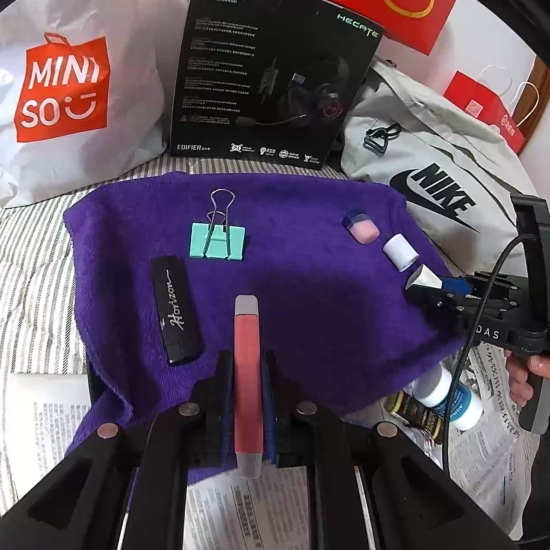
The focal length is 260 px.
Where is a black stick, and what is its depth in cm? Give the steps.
Pixel: (177, 309)
Endpoints: (157, 313), (193, 305)
Apparent size = sqrt((193 - 157)^2 + (313 - 305)^2) = 37 px
Actual size: about 2.5 cm
Distance from the camera = focal length * actual size / apparent size = 260 * 2.5 / 37 = 17.6 cm
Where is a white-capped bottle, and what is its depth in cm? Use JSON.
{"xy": [442, 394], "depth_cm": 15.1}
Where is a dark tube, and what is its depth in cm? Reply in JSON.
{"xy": [416, 411], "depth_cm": 16.1}
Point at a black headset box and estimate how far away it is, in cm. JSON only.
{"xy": [271, 75], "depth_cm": 20.8}
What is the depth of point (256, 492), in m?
0.125
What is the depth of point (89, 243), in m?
0.155
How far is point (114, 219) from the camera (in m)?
0.184
